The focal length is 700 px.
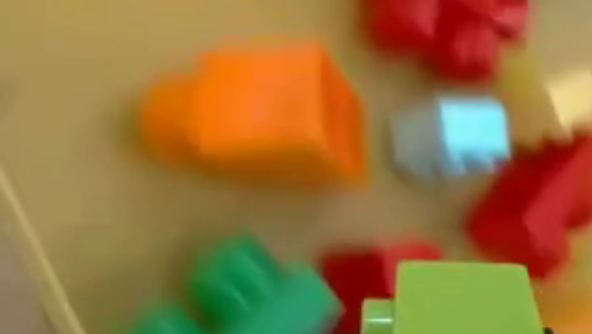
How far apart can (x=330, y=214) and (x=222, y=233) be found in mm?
43

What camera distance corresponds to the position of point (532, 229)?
0.854ft

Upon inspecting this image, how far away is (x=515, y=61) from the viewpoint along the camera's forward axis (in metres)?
0.320

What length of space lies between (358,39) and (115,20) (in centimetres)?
9.3

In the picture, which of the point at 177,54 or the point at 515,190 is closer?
the point at 177,54

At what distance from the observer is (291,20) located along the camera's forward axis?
26.7cm

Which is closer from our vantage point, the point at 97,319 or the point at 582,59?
the point at 97,319

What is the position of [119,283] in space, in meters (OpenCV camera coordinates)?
(-0.054, 0.036, 0.219)

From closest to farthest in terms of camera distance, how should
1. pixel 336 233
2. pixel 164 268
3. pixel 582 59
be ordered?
pixel 164 268 < pixel 336 233 < pixel 582 59

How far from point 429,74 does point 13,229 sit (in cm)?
17.0

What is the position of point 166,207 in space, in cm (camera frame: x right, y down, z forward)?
(-4.1, 1.4, 23.1)

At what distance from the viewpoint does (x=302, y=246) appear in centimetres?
25.0

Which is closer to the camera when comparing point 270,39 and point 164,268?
point 164,268

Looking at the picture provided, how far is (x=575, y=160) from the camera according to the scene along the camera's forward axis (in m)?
0.279

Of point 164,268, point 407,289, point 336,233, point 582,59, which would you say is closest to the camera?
point 407,289

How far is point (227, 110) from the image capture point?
202mm

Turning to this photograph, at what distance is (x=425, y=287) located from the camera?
0.096 meters

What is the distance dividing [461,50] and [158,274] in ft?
0.466

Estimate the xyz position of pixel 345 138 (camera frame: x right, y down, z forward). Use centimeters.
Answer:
(1.6, -0.8, 21.9)

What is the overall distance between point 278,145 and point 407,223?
9.6cm

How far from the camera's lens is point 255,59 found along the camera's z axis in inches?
8.00

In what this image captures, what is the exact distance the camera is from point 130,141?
23.0 centimetres

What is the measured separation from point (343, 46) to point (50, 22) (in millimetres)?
106
